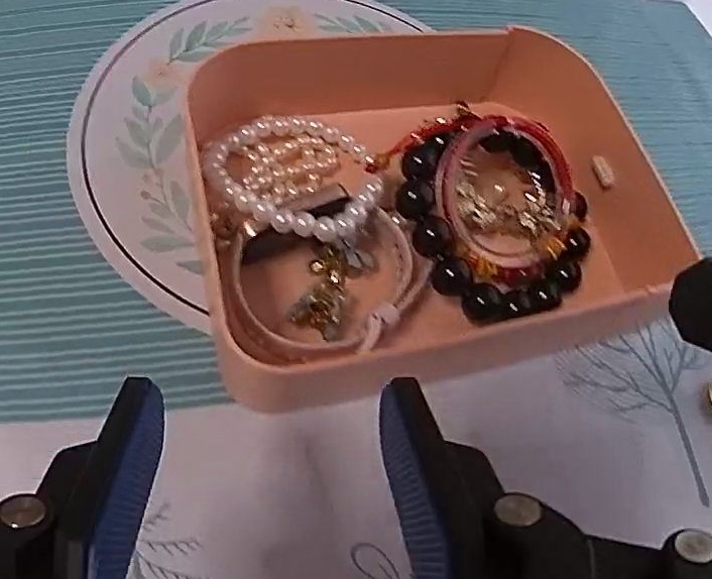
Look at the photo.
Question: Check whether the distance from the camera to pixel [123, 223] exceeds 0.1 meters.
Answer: Yes.

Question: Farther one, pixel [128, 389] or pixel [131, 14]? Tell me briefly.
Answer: Pixel [131, 14], it's more distant.

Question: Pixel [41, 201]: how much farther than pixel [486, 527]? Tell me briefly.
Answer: Around 0.139 meters, I think.

